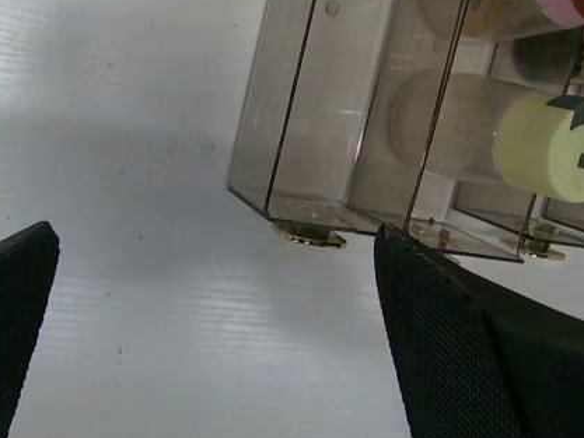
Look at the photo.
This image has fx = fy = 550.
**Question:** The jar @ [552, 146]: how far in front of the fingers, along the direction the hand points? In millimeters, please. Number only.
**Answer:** 76

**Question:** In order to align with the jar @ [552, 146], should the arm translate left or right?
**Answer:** right

